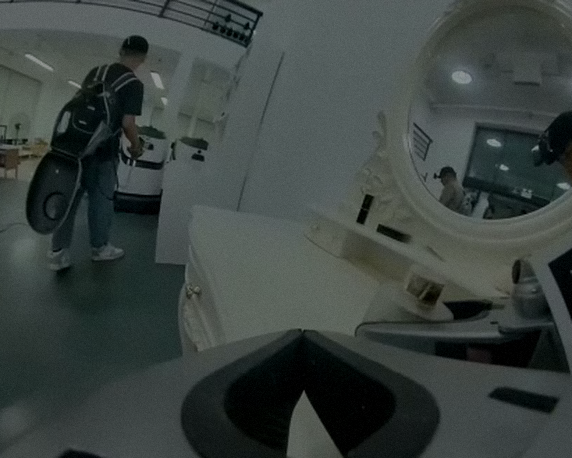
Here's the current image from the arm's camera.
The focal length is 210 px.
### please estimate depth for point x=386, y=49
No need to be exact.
2 feet

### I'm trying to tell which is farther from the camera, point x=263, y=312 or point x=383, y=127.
Point x=383, y=127

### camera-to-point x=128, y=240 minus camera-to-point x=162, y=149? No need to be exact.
-2 feet

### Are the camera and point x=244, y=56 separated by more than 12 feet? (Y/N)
N

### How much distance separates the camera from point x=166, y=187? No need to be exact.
5 feet

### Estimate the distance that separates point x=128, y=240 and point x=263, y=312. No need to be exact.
7 feet

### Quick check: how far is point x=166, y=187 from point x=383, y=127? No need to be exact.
5 feet

